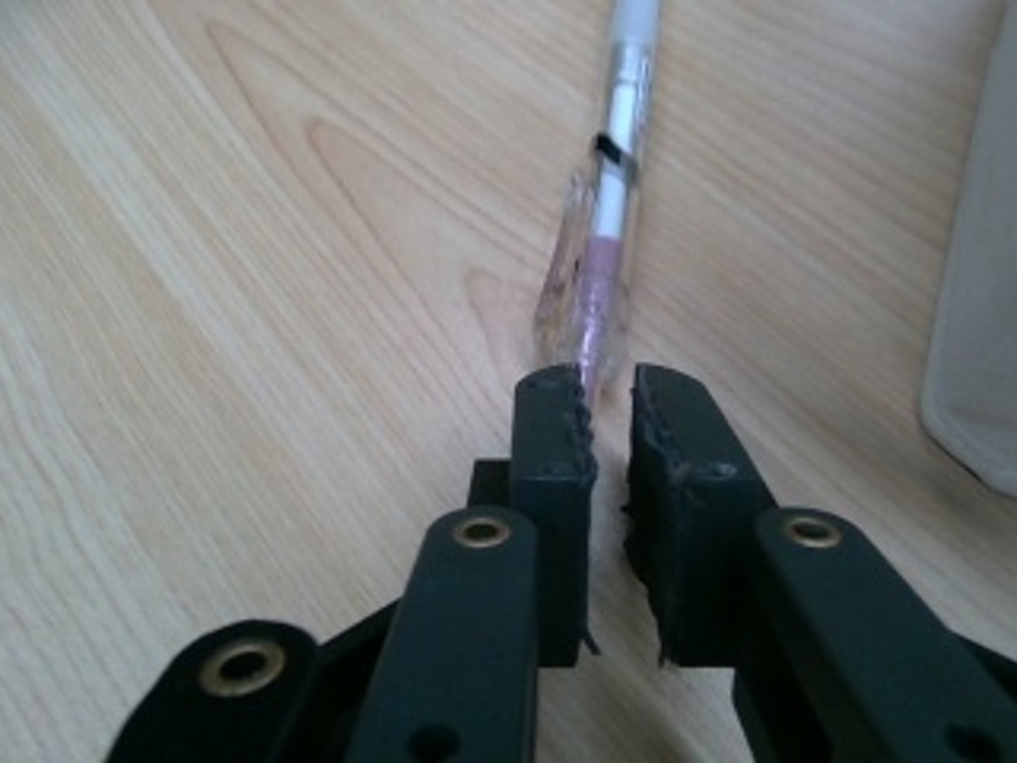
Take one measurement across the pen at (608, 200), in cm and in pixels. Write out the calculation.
Actual size ≈ 1.5 cm
Opposite edges: (568, 195), (637, 205)
Size in pixels = sqrt((637 - 568)^2 + (205 - 195)^2) = 70 px
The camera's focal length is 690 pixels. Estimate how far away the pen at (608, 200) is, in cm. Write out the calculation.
Distance = focal length * actual size / size in pixels = 690 * 1.5 / 70 = 14.8 cm
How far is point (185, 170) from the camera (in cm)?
15.1
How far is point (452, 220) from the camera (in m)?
0.143
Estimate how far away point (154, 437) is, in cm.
11.9
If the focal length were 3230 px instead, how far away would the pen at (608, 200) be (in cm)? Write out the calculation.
Distance = focal length * actual size / size in pixels = 3230 * 1.5 / 70 = 69.2 cm
